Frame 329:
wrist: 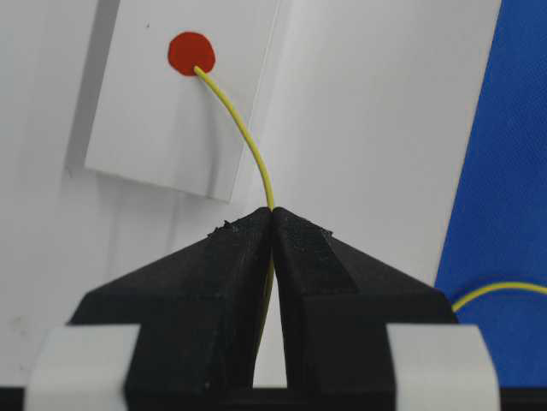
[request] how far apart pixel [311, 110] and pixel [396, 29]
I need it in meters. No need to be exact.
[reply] The actual distance between pixel [311, 110] and pixel [396, 29] is close to 0.05 meters.
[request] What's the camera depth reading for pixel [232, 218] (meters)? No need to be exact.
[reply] Relative to the camera, pixel [232, 218] sits at a depth of 0.22 meters.
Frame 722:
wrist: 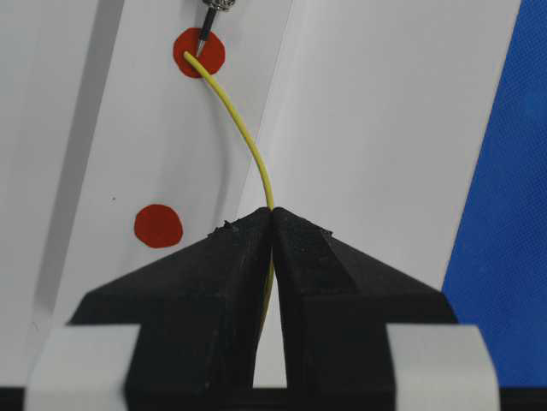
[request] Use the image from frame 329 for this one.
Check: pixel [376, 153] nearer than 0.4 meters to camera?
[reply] yes
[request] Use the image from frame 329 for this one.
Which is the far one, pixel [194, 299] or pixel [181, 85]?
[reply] Between pixel [194, 299] and pixel [181, 85], the more distant from the lens is pixel [181, 85].
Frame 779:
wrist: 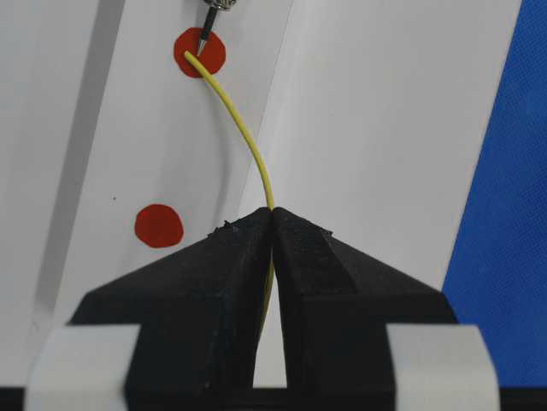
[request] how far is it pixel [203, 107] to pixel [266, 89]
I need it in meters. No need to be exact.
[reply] Measured point to point, pixel [203, 107] and pixel [266, 89] are 0.02 meters apart.
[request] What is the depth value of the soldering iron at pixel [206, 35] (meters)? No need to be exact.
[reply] The camera sees the soldering iron at pixel [206, 35] at a depth of 0.18 meters.
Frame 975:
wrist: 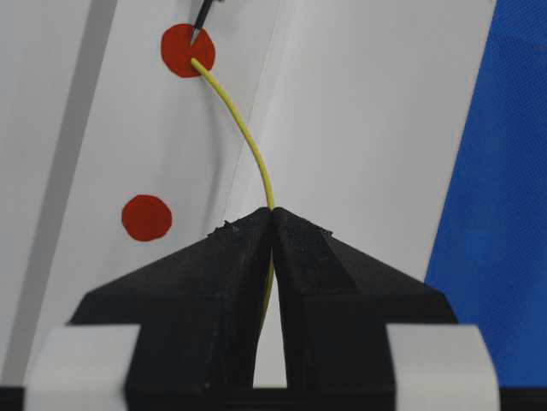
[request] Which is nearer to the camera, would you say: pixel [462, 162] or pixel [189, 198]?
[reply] Weighing pixel [462, 162] against pixel [189, 198] for camera distance, the nearer is pixel [189, 198].
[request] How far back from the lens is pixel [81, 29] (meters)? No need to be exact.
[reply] Pixel [81, 29] lies at roughly 0.21 meters from the camera.
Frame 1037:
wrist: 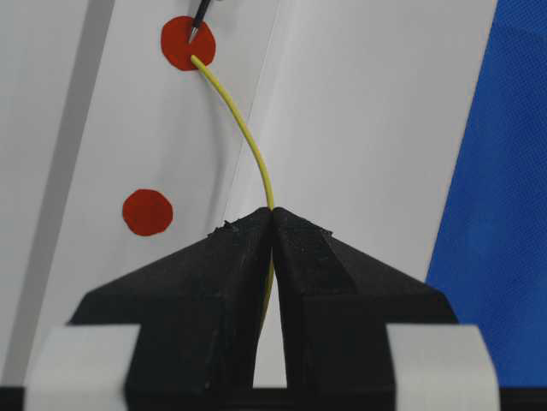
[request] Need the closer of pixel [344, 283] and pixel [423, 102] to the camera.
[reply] Of pixel [344, 283] and pixel [423, 102], the shallower in depth is pixel [344, 283].
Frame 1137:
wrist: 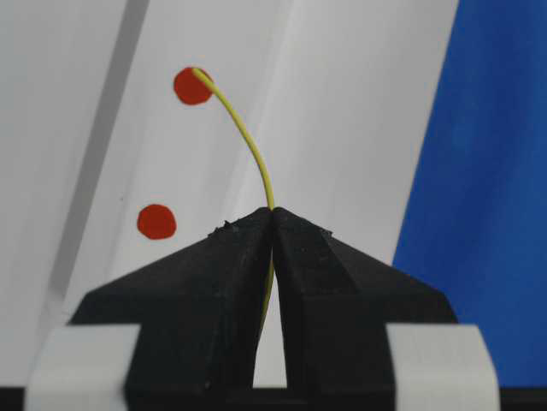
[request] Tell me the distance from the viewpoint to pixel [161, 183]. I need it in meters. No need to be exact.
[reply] Along the camera's viewing axis, pixel [161, 183] is 0.24 meters out.
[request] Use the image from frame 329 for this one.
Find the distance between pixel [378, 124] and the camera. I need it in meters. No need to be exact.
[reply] Pixel [378, 124] lies at roughly 0.22 meters from the camera.
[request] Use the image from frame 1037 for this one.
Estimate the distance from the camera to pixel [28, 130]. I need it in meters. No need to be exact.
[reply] Pixel [28, 130] has a depth from the camera of 0.21 meters.
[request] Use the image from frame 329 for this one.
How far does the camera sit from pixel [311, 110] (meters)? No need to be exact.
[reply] Pixel [311, 110] lies at roughly 0.22 meters from the camera.
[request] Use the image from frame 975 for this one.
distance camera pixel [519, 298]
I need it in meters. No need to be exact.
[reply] Pixel [519, 298] has a depth from the camera of 0.23 meters.
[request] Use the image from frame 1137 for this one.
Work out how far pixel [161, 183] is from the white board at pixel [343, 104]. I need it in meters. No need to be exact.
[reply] The Euclidean distance from pixel [161, 183] to the white board at pixel [343, 104] measures 0.10 meters.
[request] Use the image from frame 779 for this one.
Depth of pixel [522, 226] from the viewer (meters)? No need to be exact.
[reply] The depth of pixel [522, 226] is 0.23 meters.
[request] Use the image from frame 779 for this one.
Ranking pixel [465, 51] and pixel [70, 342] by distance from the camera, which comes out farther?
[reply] For pixel [465, 51] versus pixel [70, 342], the deeper object is pixel [465, 51].
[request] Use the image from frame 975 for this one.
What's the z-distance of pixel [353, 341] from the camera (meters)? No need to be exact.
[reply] The depth at pixel [353, 341] is 0.07 meters.
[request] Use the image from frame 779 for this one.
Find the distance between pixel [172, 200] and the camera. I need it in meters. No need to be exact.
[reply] The camera sees pixel [172, 200] at a depth of 0.19 meters.
